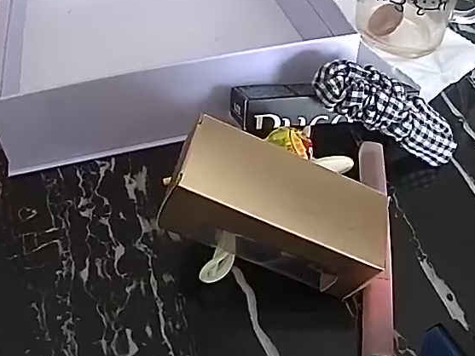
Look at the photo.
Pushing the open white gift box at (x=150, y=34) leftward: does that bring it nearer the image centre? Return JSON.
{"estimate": "no"}
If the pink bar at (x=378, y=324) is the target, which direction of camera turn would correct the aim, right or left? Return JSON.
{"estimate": "right"}
